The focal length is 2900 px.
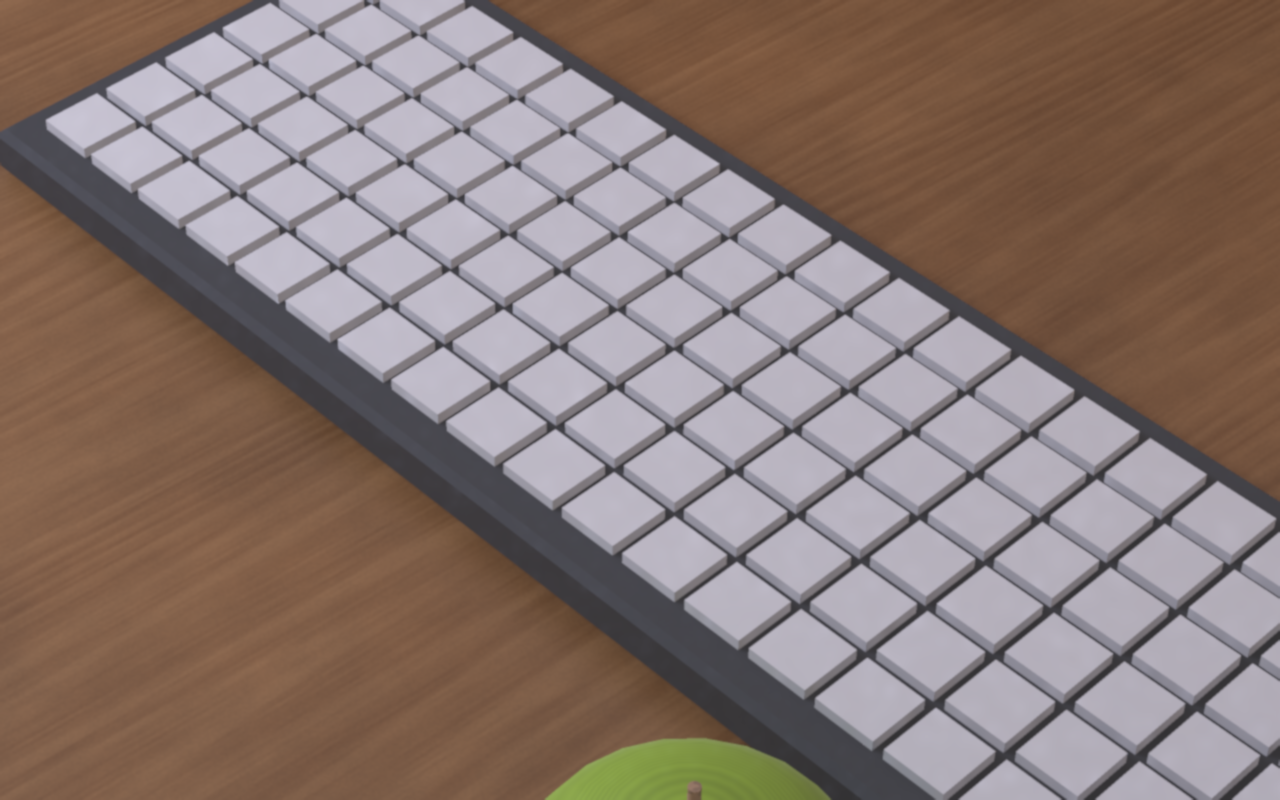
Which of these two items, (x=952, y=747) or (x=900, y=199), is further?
(x=900, y=199)

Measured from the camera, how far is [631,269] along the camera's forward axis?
0.69 meters

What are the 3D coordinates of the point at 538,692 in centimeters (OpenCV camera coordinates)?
(-2.2, 6.3, 62.0)

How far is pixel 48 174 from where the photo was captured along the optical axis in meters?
0.72

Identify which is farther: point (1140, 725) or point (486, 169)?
point (486, 169)

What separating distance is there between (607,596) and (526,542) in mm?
25

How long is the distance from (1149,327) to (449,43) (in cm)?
19.7

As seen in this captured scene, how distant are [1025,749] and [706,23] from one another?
277mm

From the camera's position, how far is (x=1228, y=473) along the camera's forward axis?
65.1 cm

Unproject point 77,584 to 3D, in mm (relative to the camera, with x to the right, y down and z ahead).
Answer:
(-124, 41, 641)

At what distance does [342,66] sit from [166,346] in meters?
0.10

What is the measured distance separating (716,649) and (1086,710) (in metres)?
0.08

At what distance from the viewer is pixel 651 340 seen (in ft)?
2.22

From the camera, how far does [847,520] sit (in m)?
0.64

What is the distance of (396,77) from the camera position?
748 mm

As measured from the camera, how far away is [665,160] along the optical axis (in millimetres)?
725

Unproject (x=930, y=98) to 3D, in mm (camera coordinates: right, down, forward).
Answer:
(77, -80, 773)

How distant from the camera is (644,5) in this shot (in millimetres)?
801

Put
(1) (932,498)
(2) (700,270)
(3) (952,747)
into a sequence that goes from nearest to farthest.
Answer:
1. (3) (952,747)
2. (1) (932,498)
3. (2) (700,270)

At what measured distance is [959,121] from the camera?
766 millimetres

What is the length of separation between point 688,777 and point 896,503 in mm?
141

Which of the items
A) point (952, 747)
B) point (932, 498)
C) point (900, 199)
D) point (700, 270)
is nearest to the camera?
point (952, 747)
